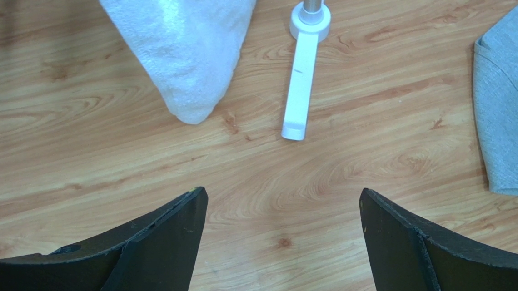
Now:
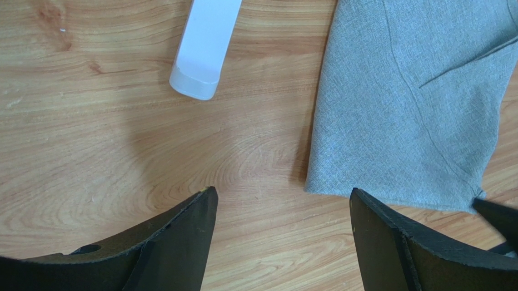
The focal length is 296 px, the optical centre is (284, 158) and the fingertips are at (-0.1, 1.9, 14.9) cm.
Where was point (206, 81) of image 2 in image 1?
[299, 129]
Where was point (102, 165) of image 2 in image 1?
[252, 186]
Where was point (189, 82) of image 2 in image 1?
[290, 131]
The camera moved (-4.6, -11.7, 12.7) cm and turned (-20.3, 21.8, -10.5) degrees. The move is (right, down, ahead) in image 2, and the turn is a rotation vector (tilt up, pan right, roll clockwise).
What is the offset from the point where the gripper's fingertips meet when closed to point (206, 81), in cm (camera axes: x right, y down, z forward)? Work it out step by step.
In image 1: (299, 129)
Lens distortion: small
Without the rotation = (299, 129) rotated by (20.3, -21.8, 10.5) degrees = (194, 1)
Parallax in y = 1 - 81 = -80 px
Pixels from centre = 1 - 158 = -157 px
Depth = (focal length · move down - pixels from centre · move ahead) / parallax = (296 · (-11.7) - (-157) · 12.7) / (-80) = (-3463.2 - (-1993.9)) / (-80) = -1469.3 / (-80) = 18.4 cm
Right of the camera = (x - centre x) · depth / focal length = (206 - 284) · 18.4 / 296 = -4.8 cm
Down from the camera = (y - centre y) · depth / focal length = (81 - 158) · 18.4 / 296 = -4.8 cm
Offset = (right, down, depth) - fingertips = (-4.8, -4.8, 18.4) - (-0.1, 1.9, 14.9) = (-4.7, -6.7, 3.5) cm
Between the fingers? no
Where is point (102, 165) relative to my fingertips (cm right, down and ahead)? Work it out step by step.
In image 1: (252, 186)
Lens distortion: small
Without the rotation = (252, 186) rotated by (20.3, -21.8, 10.5) degrees = (128, 56)
Parallax in y = 56 - 165 = -109 px
Pixels from centre = 56 - 158 = -102 px
Depth = (focal length · move down - pixels from centre · move ahead) / parallax = (296 · (-11.7) - (-102) · 12.7) / (-109) = (-3463.2 - (-1295.4)) / (-109) = -2167.8 / (-109) = 19.9 cm
Right of the camera = (x - centre x) · depth / focal length = (102 - 284) · 19.9 / 296 = -12.2 cm
Down from the camera = (y - centre y) · depth / focal length = (165 - 158) · 19.9 / 296 = 0.5 cm
Offset = (right, down, depth) - fingertips = (-12.2, 0.5, 19.9) - (-0.1, 1.9, 14.9) = (-12.1, -1.4, 5.0) cm
Between the fingers? no
